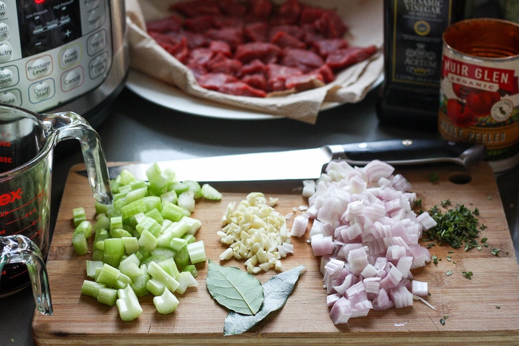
what is distance between the diced celery piece at pixel (128,304) and the white plate at pixel (197,104)
(Unit: mm) A rough figure will do. Just the number.
Answer:
263
The chef's knife and the diced celery piece at pixel (128,304): which is further from the camera?
Answer:
chef's knife
Does the white plate appear deeper in the image than the diced shallot pile? (Y/N)
Answer:
Y
Quick one: depth of the raw beef cube at pixel (349,56) in mm? A rough figure will do. Just the number.
Answer:
938
How far from the camera would you say the black knife handle at pixel (408,152) is in mm? A rough figure will do. Just the number.
Answer:
799
